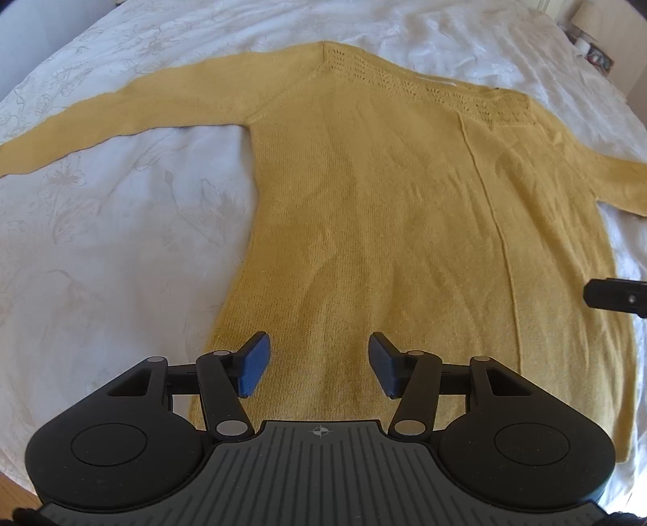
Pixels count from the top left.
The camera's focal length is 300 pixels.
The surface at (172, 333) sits 15.7 cm from the camera.
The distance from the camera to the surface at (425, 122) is 24.9 cm.
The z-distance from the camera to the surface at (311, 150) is 22.5 cm.
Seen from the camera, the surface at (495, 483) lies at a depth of 4.0 cm.
